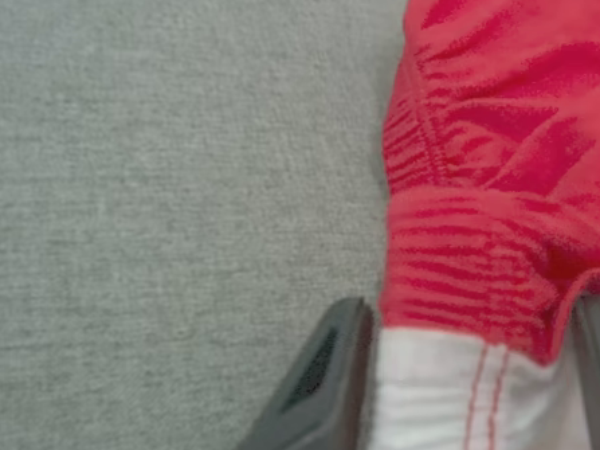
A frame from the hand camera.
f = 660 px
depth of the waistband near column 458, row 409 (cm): 9.7
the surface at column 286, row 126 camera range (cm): 18.4
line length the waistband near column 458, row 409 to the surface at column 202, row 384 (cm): 5.7
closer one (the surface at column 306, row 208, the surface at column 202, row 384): surface at column 202, row 384
